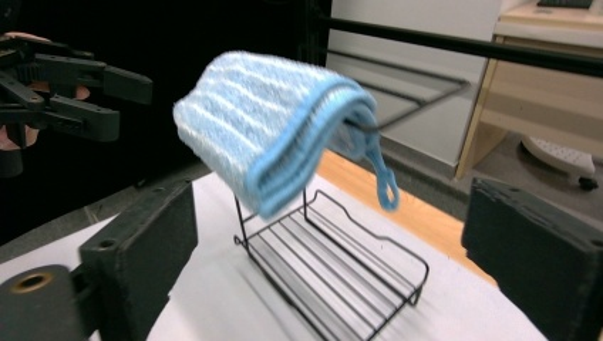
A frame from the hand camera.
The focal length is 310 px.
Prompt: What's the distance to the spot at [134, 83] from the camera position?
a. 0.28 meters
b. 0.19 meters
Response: a. 0.28 meters

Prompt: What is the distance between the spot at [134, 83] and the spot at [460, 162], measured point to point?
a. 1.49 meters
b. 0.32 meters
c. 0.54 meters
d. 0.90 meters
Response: a. 1.49 meters

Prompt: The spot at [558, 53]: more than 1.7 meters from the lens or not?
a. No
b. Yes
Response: a. No

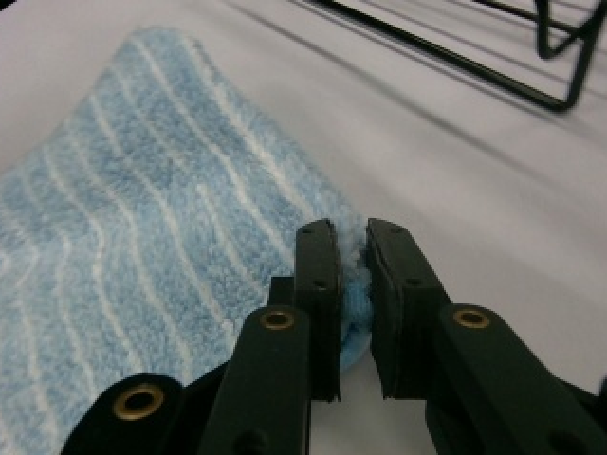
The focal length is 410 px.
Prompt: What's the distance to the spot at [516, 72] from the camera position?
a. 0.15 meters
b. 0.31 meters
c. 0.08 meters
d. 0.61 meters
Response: a. 0.15 meters

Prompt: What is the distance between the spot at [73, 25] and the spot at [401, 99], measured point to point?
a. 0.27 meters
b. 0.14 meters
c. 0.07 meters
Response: a. 0.27 meters

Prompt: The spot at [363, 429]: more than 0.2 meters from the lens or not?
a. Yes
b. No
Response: b. No

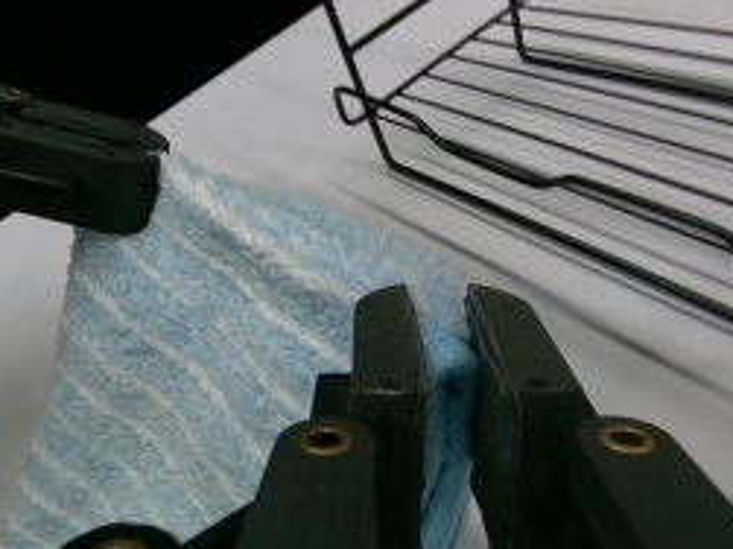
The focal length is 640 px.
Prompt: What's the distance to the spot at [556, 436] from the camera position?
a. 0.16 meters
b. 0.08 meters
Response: b. 0.08 meters

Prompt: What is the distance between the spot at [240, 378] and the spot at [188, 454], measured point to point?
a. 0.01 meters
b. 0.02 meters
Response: b. 0.02 meters

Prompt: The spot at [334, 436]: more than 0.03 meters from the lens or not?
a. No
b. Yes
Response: b. Yes

